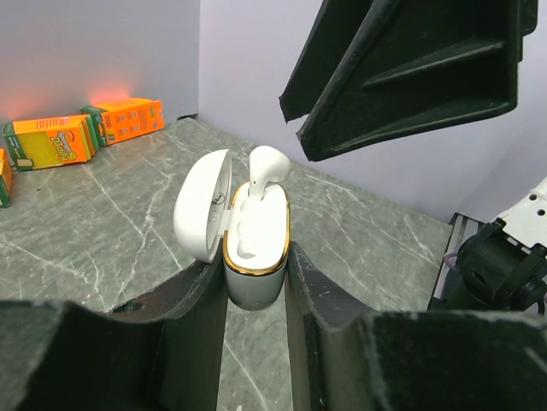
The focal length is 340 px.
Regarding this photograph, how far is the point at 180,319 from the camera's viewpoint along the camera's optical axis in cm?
6.6

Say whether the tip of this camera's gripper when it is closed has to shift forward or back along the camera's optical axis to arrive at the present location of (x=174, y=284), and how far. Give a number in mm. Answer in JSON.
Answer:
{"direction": "back", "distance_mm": 56}

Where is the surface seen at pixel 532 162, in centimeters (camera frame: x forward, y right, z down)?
(57.8, 45.5, -7.9)

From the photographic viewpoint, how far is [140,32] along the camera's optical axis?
730 mm

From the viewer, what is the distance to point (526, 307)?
355 millimetres

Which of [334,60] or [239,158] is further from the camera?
[239,158]

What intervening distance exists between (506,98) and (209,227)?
0.379ft

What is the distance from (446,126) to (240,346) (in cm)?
33.6

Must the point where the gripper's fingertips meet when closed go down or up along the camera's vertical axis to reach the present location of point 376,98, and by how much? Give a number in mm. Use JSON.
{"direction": "up", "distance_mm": 61}

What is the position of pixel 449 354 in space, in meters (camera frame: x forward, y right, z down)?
(0.033, 0.017, 0.014)

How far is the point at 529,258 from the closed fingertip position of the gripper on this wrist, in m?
0.335

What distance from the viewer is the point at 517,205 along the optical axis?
364 millimetres

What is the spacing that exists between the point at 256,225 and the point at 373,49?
77 millimetres

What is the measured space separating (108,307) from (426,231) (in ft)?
1.777

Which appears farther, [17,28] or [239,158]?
[239,158]

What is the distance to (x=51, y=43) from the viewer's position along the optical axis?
0.613 m

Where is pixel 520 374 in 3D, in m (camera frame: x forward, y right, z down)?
(0.032, 0.024, 0.016)

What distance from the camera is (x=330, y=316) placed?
7.2 cm

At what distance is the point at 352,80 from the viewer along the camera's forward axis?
0.421 feet

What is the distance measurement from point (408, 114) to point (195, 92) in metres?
0.879

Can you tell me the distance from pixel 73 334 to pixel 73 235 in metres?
0.538

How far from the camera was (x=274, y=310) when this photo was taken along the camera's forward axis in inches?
17.08

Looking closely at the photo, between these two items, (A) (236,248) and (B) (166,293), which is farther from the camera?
(A) (236,248)

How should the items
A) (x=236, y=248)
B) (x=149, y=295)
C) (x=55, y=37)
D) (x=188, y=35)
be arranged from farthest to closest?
(x=188, y=35) > (x=55, y=37) > (x=236, y=248) > (x=149, y=295)

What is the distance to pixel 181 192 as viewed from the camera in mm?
113

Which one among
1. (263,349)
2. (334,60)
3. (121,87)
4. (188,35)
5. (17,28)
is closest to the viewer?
(334,60)

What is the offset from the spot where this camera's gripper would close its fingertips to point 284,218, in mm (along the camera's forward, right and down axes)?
(-23, 10, -14)
